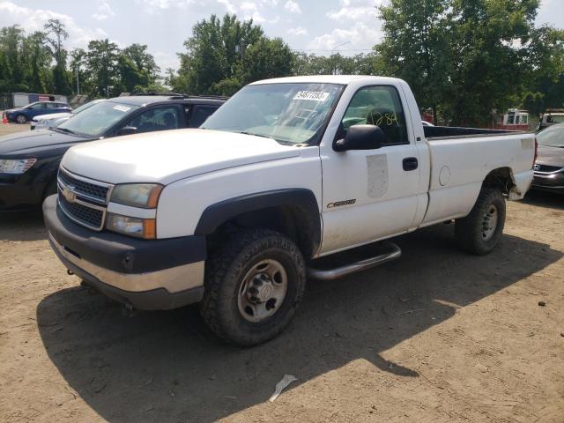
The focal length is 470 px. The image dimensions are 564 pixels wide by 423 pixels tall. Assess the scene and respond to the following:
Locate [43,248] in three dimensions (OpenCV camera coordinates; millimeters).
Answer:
(-2689, 412, 5277)

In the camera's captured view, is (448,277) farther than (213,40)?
No

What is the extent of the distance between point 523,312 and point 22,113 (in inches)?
1341

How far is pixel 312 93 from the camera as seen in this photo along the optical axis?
4.01m

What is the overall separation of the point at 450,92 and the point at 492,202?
62.9ft

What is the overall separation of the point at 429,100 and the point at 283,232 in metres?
21.7

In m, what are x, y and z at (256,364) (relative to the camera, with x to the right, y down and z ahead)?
(-0.17, 1.05, 3.22)

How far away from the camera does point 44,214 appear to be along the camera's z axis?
3.70 meters

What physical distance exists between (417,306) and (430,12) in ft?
71.3

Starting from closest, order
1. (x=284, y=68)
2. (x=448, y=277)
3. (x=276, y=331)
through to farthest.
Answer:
1. (x=276, y=331)
2. (x=448, y=277)
3. (x=284, y=68)

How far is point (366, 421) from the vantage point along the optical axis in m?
2.72

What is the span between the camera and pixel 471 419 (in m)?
2.78

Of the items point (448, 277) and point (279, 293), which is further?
point (448, 277)

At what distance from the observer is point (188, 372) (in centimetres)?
311

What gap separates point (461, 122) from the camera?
24.0 metres

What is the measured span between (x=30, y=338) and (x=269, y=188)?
207cm

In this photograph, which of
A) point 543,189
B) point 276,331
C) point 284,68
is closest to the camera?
point 276,331

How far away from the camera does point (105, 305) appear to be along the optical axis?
13.0ft

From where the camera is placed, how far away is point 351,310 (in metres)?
4.12

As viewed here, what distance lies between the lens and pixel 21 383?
292cm

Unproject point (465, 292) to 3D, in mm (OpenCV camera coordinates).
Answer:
(1810, 794, 4609)

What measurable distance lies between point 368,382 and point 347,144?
1.71 meters
